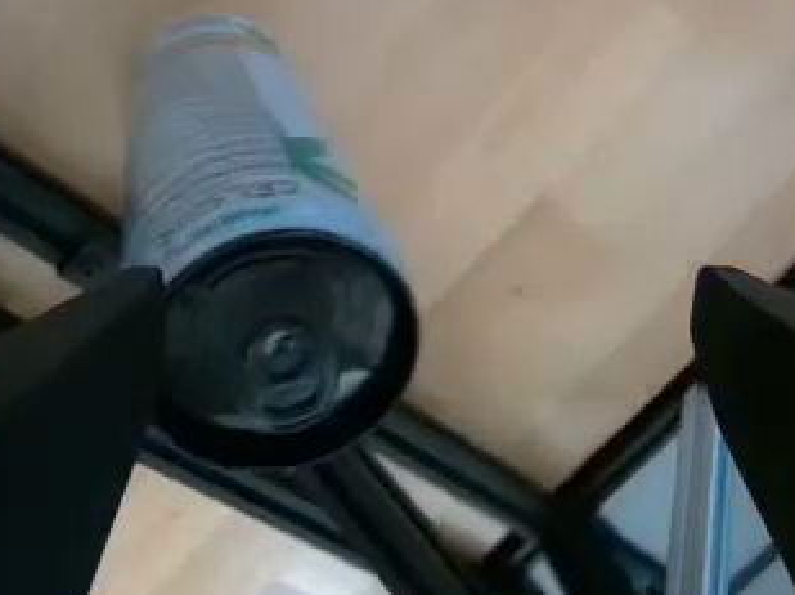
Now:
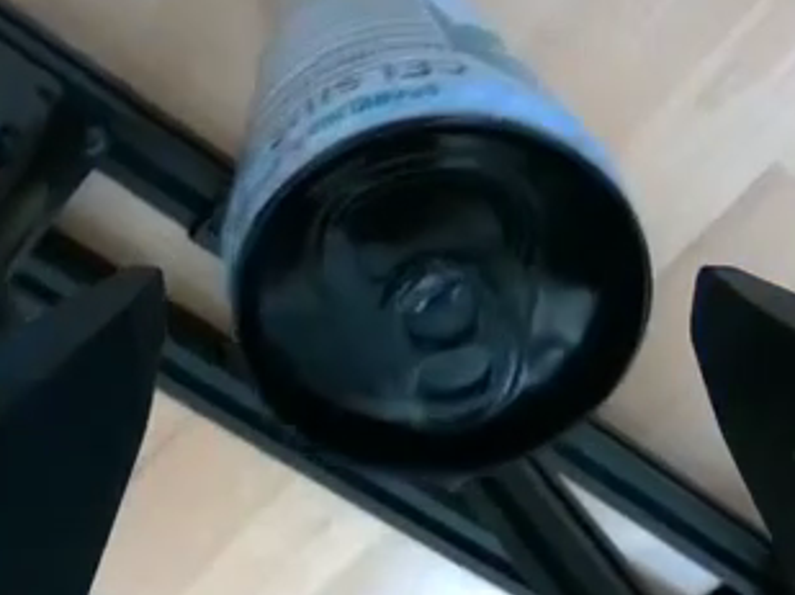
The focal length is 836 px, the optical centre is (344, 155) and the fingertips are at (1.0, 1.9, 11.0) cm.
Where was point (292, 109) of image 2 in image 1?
[174, 210]
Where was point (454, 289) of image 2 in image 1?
[290, 341]
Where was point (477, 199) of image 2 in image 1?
[306, 282]
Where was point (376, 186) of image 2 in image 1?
[238, 275]
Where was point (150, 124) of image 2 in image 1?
[22, 176]
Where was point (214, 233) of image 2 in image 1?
[86, 272]
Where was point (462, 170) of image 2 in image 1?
[296, 264]
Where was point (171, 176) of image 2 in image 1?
[40, 221]
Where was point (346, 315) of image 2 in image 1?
[215, 359]
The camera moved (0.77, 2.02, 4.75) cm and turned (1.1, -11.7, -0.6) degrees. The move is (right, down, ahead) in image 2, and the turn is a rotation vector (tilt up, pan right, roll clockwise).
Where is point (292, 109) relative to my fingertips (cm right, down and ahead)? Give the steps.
In image 1: (174, 210)
Lens distortion: small
Without the rotation = (174, 210) rotated by (-1.1, 11.7, 0.6) degrees = (346, 224)
Disparity in y = 224 - 109 = 115 px
Pixels from centre = 224 - 155 = 69 px
Depth = (focal length × move down - pixels from centre × move ahead) / disparity = (836 × 2.02 - 69 × 4.75) / 115 = (1688.72 - 327.75) / 115 = 1360.97 / 115 = 11.8 cm
Right of the camera = (x - centre x) × depth / focal length = (292 - 344) × 11.8 / 836 = -0.7 cm
Down from the camera = (y - centre y) × depth / focal length = (109 - 155) × 11.8 / 836 = -0.6 cm
From the fingertips = (right, down, depth) - fingertips = (-0.7, -0.6, 11.8) - (1.0, 1.9, 11.0) = (-1.7, -2.5, 0.8) cm
Would closing now pinch that exact spot? no
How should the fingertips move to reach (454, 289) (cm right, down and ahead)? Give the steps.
In image 1: (290, 341)
Lens distortion: small
Without the rotation = (290, 341) rotated by (-1.1, 11.7, 0.6) degrees = (460, 360)
Disparity in y = 360 - 289 = 71 px
Pixels from centre = 360 - 155 = 205 px
Depth = (focal length × move down - pixels from centre × move ahead) / disparity = (836 × 2.02 - 205 × 4.75) / 71 = (1688.72 - 973.75) / 71 = 714.97 / 71 = 10.1 cm
Right of the camera = (x - centre x) × depth / focal length = (454 - 344) × 10.1 / 836 = 1.3 cm
Down from the camera = (y - centre y) × depth / focal length = (289 - 155) × 10.1 / 836 = 1.6 cm
From the fingertips = (right, down, depth) - fingertips = (1.3, 1.6, 10.1) - (1.0, 1.9, 11.0) = (0.3, -0.3, -0.9) cm
Would closing now pinch that exact spot? yes
